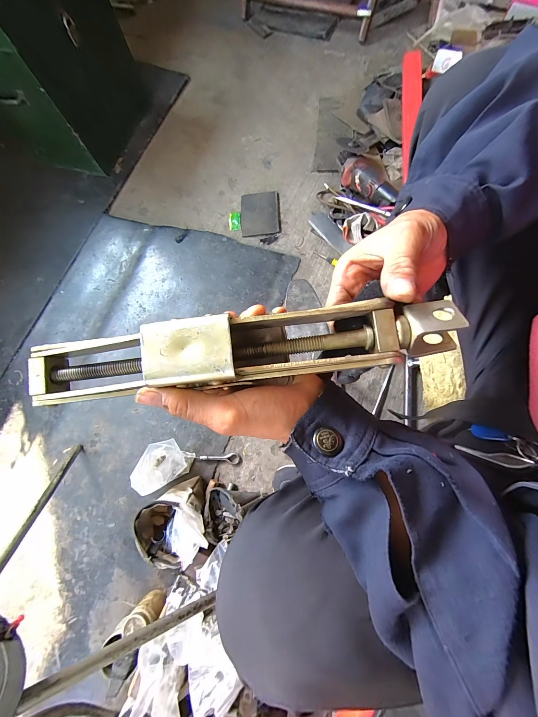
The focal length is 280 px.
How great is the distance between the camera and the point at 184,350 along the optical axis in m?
0.18

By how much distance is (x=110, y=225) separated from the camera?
0.79 meters

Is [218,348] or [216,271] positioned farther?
[216,271]

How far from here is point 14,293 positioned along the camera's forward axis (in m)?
0.73

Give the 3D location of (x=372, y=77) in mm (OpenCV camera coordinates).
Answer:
(309, -842, 837)

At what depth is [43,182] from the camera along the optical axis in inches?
31.60

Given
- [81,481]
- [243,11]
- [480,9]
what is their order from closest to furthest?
[81,481]
[480,9]
[243,11]

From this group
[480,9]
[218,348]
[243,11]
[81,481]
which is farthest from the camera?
[243,11]

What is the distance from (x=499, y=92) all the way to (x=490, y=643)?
0.38m

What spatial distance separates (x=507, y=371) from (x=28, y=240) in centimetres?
107.7

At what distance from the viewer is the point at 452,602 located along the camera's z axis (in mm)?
148

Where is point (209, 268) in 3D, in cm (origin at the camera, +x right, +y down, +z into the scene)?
(-16.4, -25.1, 77.2)

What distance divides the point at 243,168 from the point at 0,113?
1.929 ft

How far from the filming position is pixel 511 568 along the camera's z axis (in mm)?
149

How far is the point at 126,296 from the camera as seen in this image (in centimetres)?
74.7

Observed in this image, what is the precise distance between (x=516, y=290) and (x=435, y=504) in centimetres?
29.2

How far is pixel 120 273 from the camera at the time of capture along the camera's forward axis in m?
0.77

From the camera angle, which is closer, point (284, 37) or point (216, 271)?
point (216, 271)

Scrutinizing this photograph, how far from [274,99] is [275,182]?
0.894 feet

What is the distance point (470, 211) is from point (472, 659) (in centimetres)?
29.0

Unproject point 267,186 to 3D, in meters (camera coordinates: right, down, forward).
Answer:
(-0.004, -0.512, 0.831)

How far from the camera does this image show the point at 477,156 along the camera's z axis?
0.23m

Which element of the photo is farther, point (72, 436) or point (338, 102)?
point (338, 102)
